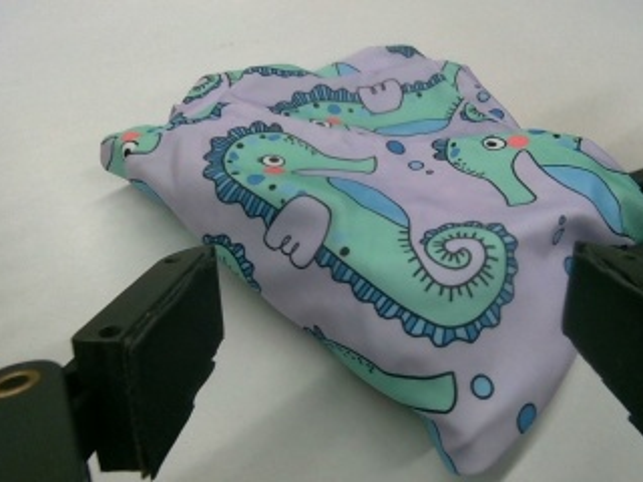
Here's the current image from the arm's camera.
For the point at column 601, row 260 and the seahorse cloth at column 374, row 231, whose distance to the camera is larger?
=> the seahorse cloth at column 374, row 231
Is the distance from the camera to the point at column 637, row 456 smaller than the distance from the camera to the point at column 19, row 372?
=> no
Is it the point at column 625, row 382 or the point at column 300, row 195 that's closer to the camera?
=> the point at column 625, row 382
